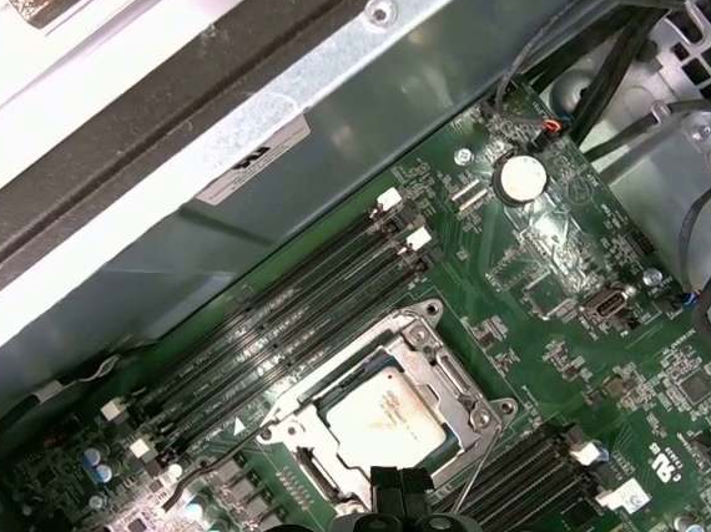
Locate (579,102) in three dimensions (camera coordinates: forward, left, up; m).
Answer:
(0.232, -0.106, 0.077)

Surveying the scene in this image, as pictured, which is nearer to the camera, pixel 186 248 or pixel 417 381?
pixel 186 248

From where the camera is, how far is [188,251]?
14.4 cm

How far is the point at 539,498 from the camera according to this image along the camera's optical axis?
0.698ft

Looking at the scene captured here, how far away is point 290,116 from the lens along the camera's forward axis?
2.95 inches

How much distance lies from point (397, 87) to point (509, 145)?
0.340ft

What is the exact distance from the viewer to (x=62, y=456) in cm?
22.5

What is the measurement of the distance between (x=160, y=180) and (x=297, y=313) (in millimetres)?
150

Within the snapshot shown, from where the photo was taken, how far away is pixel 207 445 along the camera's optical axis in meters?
0.223

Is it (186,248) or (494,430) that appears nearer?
(186,248)

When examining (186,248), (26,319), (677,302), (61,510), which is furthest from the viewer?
(61,510)

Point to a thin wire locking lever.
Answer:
(479, 464)

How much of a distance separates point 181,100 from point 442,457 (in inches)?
7.49

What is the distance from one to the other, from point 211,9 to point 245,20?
0.675 feet

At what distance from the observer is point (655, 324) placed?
0.714 feet

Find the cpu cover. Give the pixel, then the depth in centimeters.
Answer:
(449, 383), 21.4 centimeters

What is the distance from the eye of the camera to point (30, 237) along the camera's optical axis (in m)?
0.075

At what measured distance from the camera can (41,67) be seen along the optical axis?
25.2 centimetres

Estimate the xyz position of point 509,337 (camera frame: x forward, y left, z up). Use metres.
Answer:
(0.220, -0.069, -0.032)
